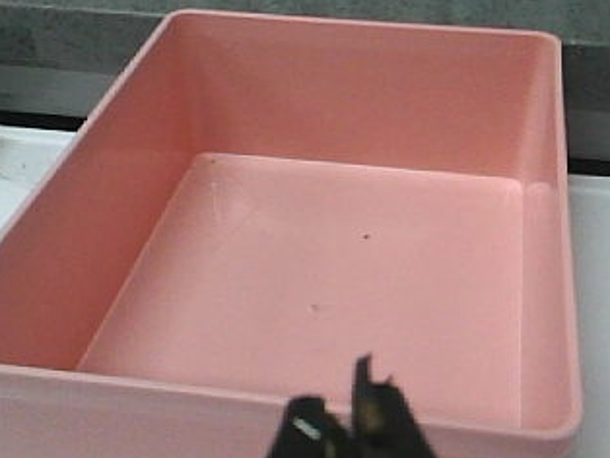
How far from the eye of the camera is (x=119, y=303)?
51.9 cm

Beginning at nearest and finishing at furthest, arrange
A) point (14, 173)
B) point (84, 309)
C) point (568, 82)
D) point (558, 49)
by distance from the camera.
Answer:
1. point (84, 309)
2. point (558, 49)
3. point (568, 82)
4. point (14, 173)

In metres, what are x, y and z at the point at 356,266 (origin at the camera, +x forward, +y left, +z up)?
(0.542, -0.029, -0.021)

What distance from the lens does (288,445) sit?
99 millimetres

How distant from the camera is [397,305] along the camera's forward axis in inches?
20.29

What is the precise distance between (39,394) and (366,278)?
0.754 ft

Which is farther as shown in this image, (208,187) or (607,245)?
(208,187)

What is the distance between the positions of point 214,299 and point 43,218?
0.379 ft

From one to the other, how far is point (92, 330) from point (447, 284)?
0.19 meters

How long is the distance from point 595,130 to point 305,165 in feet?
0.62

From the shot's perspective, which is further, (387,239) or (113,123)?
(387,239)

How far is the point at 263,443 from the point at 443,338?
0.18 m

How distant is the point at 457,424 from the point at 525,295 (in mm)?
199

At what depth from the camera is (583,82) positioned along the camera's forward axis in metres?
0.58

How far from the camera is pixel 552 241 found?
16.61 inches

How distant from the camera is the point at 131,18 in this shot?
0.61m

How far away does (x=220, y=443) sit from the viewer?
345 mm

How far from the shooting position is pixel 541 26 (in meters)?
0.59

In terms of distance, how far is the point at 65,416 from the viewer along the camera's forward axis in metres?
0.35

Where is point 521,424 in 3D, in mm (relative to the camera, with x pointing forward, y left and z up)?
(445, -101, -90)

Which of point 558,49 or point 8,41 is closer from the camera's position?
point 558,49

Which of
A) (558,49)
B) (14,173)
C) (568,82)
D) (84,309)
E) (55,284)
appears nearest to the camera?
(55,284)

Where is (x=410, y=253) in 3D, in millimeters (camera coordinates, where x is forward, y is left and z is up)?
(551, -61, -14)
